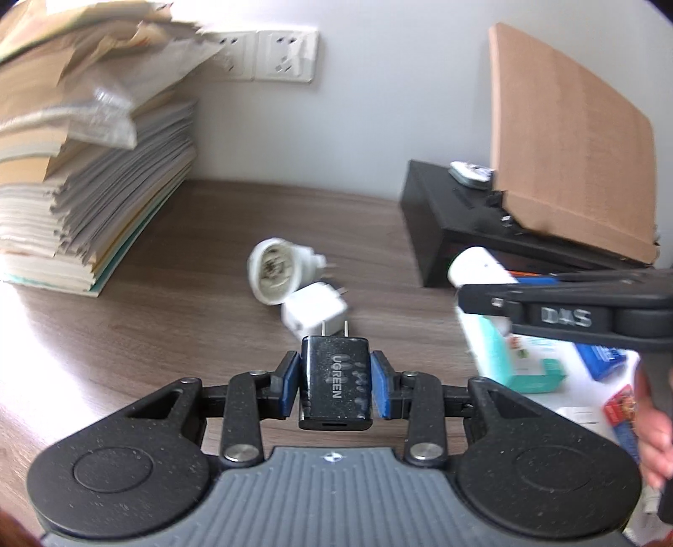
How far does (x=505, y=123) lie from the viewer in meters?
0.281

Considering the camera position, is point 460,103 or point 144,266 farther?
point 460,103

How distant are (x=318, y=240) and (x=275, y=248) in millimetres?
118

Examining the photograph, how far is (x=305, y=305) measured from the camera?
252 mm

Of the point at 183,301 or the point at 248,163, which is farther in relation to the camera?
the point at 248,163

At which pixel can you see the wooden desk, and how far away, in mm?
[177, 303], 270 mm

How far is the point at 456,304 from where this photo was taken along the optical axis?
1.040 ft

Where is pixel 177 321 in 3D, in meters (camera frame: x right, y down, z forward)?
(-0.141, 0.030, 0.255)

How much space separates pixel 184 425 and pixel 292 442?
143mm

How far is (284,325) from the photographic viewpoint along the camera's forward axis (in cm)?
27.0

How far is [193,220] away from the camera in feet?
1.226

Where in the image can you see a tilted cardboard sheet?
[572,143]

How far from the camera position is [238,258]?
0.328 metres

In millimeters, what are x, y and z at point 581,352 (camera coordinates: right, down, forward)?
(281, 74, 270)

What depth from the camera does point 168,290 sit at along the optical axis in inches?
11.03

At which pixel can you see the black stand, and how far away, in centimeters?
[442, 227], 28.3 centimeters

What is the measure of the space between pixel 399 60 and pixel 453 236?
0.277m

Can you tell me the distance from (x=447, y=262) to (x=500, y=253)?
6.7 centimetres

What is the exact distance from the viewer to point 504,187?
0.977ft

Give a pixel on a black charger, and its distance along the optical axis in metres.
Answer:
(335, 379), 0.139 metres

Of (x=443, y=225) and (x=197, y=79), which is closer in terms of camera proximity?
(x=443, y=225)
